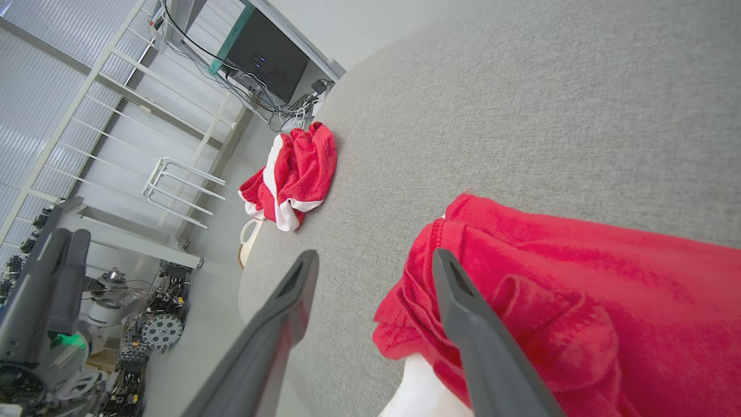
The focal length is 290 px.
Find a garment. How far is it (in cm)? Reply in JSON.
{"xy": [286, 189], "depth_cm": 33.5}
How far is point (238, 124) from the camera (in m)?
2.834
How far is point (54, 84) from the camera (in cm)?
200.2
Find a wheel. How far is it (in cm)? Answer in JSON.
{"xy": [163, 326], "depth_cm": 166.4}
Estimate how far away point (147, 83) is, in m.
2.375
